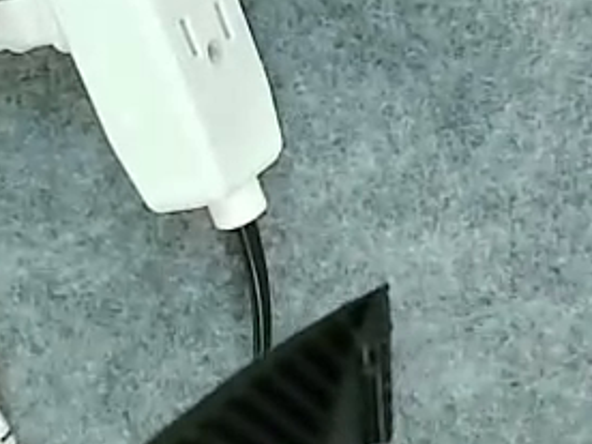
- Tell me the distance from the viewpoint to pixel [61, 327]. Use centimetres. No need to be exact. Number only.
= 23
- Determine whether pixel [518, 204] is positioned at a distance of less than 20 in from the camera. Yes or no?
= Yes.
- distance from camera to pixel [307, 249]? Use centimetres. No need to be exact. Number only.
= 20
